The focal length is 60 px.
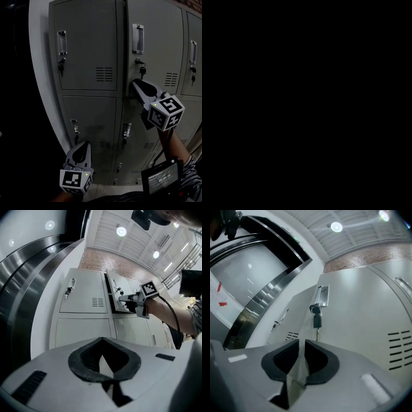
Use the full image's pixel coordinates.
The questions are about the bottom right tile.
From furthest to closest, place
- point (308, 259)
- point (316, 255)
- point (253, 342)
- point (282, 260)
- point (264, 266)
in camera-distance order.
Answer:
point (316, 255) > point (308, 259) > point (282, 260) > point (264, 266) > point (253, 342)

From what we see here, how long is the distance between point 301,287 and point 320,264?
73.08 inches

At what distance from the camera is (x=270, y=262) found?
60.0 centimetres

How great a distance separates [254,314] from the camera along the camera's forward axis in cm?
28.1

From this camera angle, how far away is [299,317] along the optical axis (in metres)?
0.27

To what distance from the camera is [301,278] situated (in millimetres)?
757

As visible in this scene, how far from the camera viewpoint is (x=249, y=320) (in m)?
0.25

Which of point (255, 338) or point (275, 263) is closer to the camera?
point (255, 338)

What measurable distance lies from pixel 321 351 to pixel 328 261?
380.7 cm

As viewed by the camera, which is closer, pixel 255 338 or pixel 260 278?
pixel 255 338

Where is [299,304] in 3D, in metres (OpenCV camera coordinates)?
(-0.066, -0.036, 0.347)

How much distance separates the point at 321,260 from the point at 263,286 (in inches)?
121.44

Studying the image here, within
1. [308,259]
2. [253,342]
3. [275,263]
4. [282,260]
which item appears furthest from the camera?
[308,259]

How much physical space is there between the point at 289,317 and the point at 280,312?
0.590ft

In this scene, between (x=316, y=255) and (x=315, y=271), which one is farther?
(x=316, y=255)

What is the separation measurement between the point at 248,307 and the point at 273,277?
0.49 metres

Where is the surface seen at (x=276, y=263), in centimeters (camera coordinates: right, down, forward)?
(-51.3, -76.1, 69.1)

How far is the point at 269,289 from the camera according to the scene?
56.0cm

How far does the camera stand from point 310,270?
3.424 feet

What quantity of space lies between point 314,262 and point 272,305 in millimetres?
1748

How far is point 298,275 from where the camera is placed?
2.361 feet

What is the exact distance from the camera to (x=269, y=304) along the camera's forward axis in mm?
375

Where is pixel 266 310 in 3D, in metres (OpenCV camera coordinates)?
(-0.311, -0.004, 0.349)
